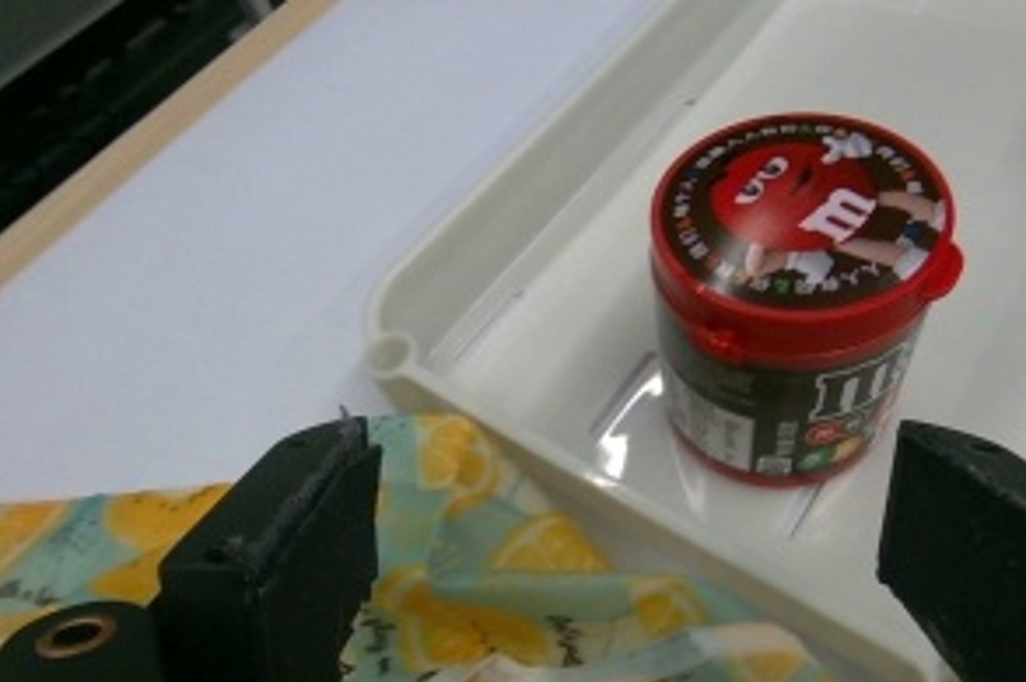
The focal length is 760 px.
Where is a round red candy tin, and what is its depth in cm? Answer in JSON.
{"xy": [803, 208], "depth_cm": 16.1}
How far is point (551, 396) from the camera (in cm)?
24.4
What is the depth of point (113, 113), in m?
1.614
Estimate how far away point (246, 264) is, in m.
0.308
